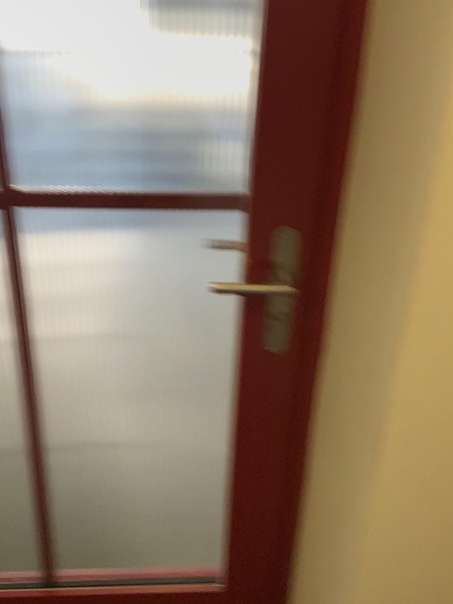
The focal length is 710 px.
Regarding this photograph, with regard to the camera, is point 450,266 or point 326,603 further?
point 326,603

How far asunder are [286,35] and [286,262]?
33cm

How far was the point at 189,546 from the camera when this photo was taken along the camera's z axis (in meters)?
1.97

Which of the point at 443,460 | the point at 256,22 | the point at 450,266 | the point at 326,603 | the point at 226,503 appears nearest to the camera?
the point at 450,266

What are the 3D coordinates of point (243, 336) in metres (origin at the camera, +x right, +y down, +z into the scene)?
(0.03, 0.06, 1.25)

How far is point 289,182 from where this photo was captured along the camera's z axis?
108 cm

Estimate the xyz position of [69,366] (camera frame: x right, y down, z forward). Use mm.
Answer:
(-599, 246, 2679)

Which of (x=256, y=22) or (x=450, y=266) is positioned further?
(x=256, y=22)

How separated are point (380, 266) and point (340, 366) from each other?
229 mm

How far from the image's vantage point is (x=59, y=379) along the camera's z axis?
2.60 metres

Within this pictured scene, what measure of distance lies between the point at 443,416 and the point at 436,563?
276 mm

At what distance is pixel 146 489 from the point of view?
209 centimetres

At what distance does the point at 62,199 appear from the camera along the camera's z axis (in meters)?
1.12

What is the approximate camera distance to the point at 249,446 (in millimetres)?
1330

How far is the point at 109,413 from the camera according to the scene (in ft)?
7.92

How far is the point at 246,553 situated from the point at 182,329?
5.04 ft

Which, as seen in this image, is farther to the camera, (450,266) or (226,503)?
(226,503)

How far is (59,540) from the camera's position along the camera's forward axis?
6.36 feet

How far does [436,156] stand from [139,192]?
55 cm

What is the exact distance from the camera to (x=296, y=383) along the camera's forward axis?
4.12ft

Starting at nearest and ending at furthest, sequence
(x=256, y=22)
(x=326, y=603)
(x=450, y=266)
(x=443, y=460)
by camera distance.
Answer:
(x=450, y=266)
(x=443, y=460)
(x=256, y=22)
(x=326, y=603)

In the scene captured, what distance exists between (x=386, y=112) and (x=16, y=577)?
1.24 metres

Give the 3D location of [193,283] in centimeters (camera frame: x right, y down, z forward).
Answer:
(-15, -9, 326)
